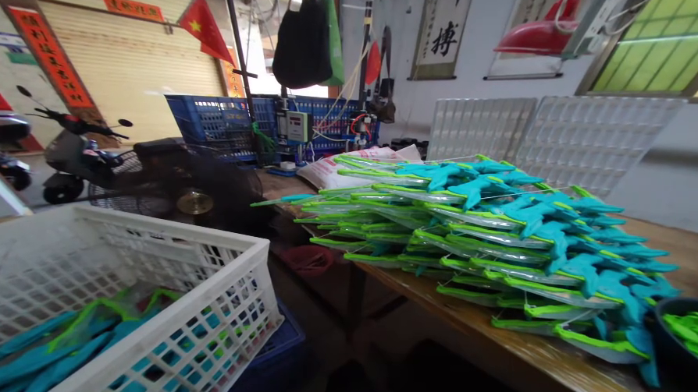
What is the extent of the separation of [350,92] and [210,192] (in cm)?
128.7

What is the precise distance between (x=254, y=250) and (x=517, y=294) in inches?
22.92

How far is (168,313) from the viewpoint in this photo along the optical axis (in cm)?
36.6

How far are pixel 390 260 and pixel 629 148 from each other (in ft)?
2.900

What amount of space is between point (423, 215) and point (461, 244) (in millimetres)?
117

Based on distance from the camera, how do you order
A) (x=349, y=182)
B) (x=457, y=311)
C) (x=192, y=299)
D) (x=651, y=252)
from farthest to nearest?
(x=349, y=182)
(x=651, y=252)
(x=457, y=311)
(x=192, y=299)

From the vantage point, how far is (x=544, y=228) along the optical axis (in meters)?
0.466

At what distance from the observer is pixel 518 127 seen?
3.046ft

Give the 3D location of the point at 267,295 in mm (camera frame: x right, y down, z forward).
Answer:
(-217, 353, 630)

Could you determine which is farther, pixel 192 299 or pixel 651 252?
pixel 651 252

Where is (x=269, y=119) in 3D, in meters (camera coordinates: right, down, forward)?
(-0.447, -0.565, 1.555)

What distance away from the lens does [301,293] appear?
1.308m

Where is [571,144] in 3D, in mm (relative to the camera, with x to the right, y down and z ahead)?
(760, -226, 833)

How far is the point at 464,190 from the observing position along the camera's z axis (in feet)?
1.676

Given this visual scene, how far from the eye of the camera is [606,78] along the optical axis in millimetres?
1658

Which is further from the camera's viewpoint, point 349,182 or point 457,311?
point 349,182

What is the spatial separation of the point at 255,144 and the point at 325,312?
1.322 meters

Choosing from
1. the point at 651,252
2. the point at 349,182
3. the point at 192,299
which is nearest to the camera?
the point at 192,299

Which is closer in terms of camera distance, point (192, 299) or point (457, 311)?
point (192, 299)

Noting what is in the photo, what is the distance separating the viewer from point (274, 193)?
3.832 ft

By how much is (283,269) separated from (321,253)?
0.263m

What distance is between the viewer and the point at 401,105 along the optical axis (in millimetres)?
2923

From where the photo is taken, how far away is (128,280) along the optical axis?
0.933 meters
